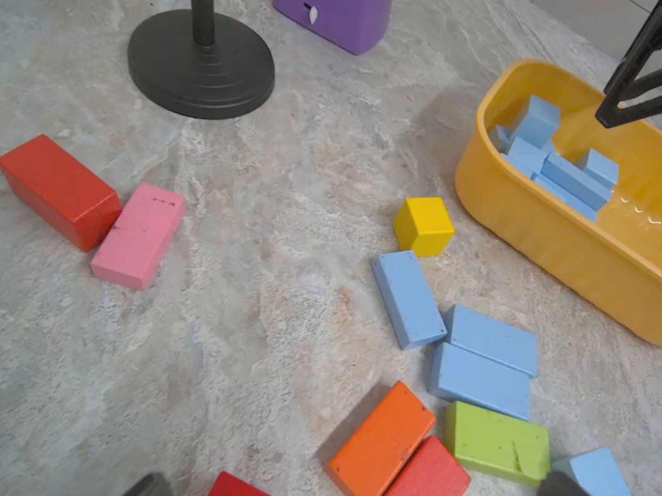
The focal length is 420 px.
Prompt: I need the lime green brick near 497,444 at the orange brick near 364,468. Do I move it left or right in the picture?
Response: left

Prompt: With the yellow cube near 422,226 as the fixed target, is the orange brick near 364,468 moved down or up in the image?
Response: up

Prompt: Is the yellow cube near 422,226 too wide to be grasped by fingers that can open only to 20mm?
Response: yes

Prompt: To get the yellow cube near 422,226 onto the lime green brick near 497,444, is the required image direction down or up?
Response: down

